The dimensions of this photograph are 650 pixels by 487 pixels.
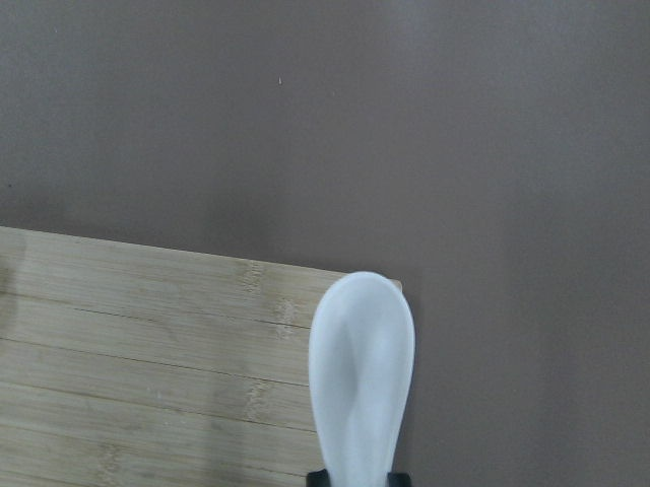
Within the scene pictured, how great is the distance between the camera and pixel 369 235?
28.5cm

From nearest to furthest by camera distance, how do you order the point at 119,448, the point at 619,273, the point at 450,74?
the point at 119,448 → the point at 619,273 → the point at 450,74

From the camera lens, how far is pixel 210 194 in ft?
0.961

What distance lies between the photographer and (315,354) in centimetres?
18.6

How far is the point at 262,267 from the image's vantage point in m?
0.269

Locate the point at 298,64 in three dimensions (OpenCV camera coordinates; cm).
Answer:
(-1.8, -11.9, 31.0)

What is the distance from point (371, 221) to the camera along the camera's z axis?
287 millimetres

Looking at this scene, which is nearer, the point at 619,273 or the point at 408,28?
the point at 619,273

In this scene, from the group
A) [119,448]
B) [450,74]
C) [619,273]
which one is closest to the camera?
[119,448]

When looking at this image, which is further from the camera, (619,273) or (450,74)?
(450,74)

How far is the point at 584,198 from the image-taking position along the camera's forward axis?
28.7cm

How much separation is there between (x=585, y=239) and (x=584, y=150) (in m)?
0.057

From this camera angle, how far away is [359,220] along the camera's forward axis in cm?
28.7

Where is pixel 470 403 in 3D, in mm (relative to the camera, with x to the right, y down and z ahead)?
(81, 88, 265)

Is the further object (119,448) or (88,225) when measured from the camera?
(88,225)

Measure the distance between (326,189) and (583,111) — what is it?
0.170 meters

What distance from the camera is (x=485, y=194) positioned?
0.289 metres

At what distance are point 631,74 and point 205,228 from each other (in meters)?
0.288

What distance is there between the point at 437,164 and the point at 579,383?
0.150 metres

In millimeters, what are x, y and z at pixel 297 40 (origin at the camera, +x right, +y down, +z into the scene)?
(-19, -137, 313)

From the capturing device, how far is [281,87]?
307 millimetres

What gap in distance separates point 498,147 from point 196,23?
0.215m
